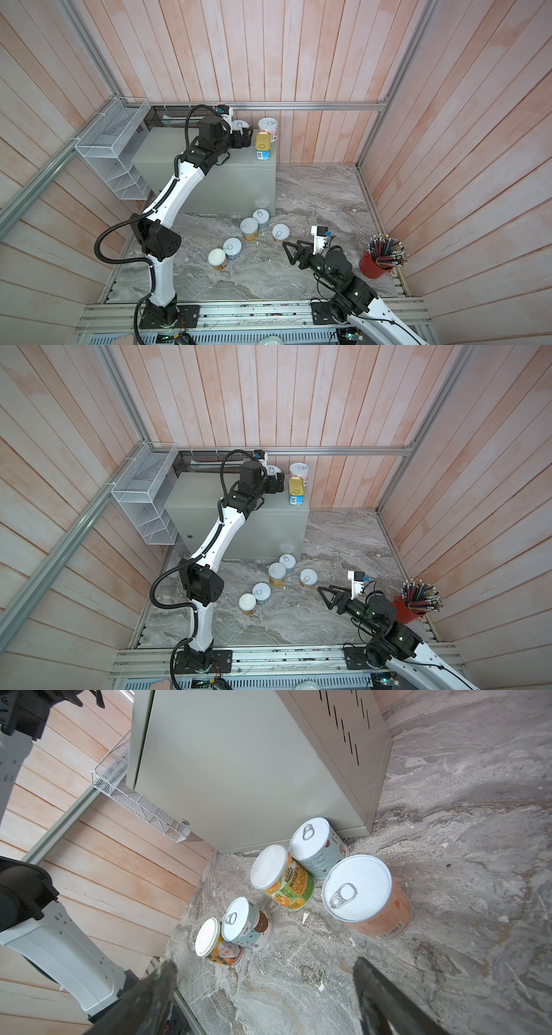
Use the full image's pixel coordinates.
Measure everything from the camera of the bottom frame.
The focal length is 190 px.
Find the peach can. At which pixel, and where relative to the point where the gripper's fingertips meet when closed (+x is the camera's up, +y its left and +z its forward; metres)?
(358,887), offset (0.022, -0.104, 0.113)

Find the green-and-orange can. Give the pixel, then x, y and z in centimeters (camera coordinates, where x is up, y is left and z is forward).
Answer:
(272, 869), at (-1.4, -1.4, 29.5)

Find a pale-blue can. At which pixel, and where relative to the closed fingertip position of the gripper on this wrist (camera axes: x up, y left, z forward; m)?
[239,920], offset (-0.048, 0.040, 0.239)

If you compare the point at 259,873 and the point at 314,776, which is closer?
the point at 314,776

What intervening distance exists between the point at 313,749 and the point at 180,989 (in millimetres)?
549

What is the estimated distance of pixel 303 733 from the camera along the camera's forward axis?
211 millimetres

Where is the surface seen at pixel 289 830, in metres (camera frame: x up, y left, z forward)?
(0.055, -0.053, 0.389)

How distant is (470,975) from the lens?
0.532 ft

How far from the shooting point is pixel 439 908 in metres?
0.20

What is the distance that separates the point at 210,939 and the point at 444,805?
1.292ft

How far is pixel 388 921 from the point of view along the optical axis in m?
0.19

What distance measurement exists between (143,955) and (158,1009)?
2.542 ft

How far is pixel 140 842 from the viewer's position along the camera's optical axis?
2.336 feet

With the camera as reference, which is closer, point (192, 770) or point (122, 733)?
point (192, 770)

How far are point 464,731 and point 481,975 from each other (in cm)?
30.5

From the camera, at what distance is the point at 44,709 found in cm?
24.9

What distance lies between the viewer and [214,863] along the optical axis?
0.74 meters

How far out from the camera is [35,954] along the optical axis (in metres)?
0.29

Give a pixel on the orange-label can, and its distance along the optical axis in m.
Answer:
(209, 938), 0.346 m

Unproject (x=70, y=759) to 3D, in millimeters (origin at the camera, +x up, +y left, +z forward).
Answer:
(298, 612, 611)

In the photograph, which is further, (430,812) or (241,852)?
(241,852)
